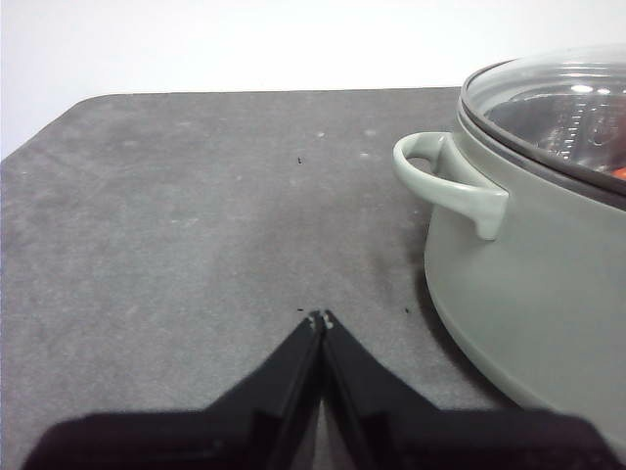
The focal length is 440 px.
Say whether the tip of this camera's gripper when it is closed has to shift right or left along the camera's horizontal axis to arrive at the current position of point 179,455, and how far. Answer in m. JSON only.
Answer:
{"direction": "left", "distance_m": 0.016}

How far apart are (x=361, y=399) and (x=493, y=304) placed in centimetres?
15.0

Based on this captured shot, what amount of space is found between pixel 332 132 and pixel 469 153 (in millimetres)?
377

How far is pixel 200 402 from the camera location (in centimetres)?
24.6

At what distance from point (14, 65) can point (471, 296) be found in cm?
77.4

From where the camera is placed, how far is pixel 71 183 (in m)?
0.460

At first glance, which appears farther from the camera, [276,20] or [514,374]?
[276,20]

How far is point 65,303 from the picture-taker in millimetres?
311

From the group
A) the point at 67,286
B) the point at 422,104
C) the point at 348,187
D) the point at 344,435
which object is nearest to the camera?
the point at 344,435

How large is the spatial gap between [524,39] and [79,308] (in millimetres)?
733

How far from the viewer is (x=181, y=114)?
640mm

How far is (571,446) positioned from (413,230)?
0.341m

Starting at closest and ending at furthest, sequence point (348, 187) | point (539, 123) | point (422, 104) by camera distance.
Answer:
point (539, 123)
point (348, 187)
point (422, 104)

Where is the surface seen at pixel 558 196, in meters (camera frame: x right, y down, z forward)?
(0.091, -0.015, 0.171)

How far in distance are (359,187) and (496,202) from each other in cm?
26.7

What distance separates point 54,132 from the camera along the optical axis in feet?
1.903

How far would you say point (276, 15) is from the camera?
2.216 feet

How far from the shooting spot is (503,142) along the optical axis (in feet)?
0.639

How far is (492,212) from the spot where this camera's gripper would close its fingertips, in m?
0.104

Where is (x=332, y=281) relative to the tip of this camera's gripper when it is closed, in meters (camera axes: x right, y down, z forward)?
(0.009, 0.007, 0.198)

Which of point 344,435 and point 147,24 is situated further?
point 147,24

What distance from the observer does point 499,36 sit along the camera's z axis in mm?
709

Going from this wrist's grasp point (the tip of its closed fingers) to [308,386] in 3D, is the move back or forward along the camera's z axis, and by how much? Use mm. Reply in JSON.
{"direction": "back", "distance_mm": 32}

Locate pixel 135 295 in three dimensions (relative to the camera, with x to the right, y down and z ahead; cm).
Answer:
(-13.2, 4.2, 31.7)

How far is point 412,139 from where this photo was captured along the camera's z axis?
235 mm

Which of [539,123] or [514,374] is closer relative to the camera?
[514,374]

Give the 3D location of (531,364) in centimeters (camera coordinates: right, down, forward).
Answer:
(9.5, 5.8, 20.1)
